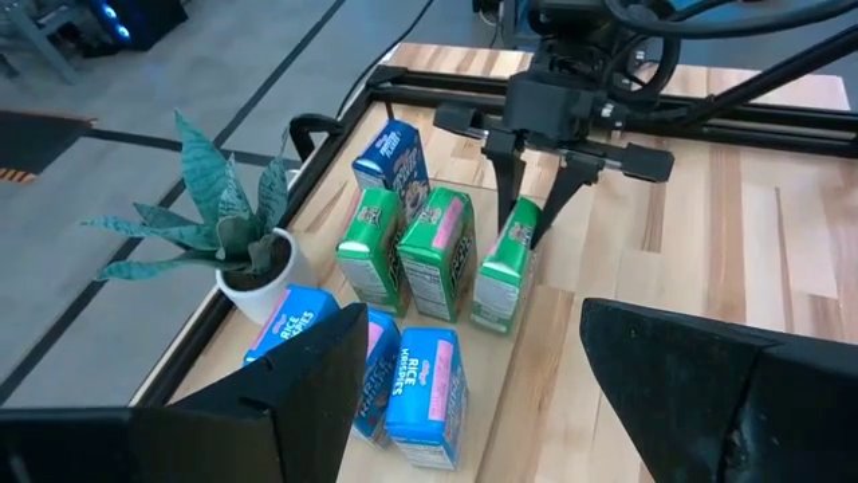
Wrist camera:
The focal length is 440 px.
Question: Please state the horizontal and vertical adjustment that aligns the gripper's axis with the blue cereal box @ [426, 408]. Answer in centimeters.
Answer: left 1.5 cm; down 14.2 cm

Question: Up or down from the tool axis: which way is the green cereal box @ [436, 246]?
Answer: down

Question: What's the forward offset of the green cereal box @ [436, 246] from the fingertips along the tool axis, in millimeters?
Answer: ~246 mm

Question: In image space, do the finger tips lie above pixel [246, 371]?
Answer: yes

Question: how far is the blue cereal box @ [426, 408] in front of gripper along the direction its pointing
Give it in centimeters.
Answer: ~13.4 cm

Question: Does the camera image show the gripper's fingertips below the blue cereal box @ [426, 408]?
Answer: no

